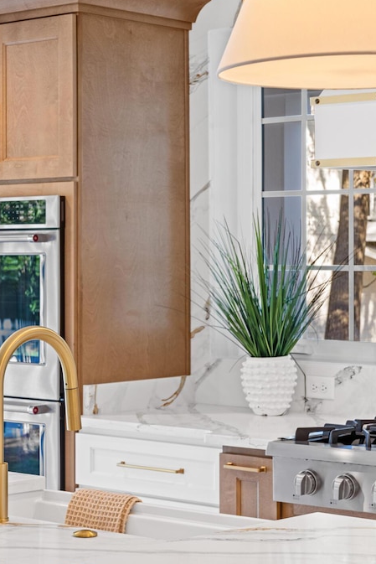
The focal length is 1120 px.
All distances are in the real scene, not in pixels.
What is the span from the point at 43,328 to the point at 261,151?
8.19 ft

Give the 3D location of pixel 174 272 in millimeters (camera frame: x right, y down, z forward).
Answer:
(-52, -35, 4306)

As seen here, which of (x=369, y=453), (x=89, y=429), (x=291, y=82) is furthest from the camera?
(x=89, y=429)

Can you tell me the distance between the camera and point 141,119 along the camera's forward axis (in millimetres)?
4164

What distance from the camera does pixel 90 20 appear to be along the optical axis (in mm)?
3943

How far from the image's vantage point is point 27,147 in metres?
4.05

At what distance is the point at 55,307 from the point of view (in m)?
3.93

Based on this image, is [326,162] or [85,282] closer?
[326,162]

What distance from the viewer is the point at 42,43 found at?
13.1 ft

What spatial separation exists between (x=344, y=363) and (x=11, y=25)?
1.73 m

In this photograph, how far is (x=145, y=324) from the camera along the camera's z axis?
418 centimetres

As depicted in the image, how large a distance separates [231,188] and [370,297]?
0.69 meters

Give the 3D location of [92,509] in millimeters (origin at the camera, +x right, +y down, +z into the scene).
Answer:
(-182, 433, 2146)

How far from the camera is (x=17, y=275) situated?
406 cm

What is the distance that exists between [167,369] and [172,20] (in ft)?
4.36

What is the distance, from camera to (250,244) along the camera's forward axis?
14.0 feet

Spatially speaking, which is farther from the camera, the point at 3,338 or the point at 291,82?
the point at 3,338

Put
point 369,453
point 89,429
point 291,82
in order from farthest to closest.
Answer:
point 89,429 → point 369,453 → point 291,82

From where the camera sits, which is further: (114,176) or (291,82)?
(114,176)

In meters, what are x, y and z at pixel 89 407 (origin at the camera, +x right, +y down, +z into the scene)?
(-0.35, 0.45, 3.99)

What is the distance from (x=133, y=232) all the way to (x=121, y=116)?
1.41 feet

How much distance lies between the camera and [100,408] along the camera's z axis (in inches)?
158

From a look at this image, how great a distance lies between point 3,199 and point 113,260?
1.52ft
